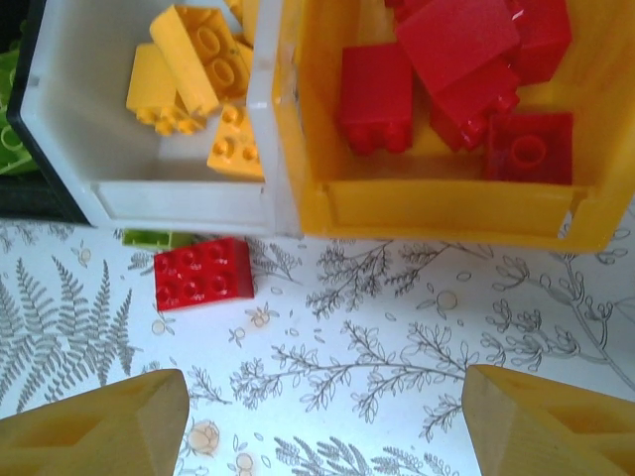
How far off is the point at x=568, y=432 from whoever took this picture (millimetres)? 61 mm
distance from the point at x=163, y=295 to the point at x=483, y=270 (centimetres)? 16.0 cm
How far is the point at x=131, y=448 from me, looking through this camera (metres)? 0.068 m
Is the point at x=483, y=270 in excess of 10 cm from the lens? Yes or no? yes
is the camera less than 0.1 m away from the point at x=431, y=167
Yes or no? no
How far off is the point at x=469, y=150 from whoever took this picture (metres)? 0.184 m
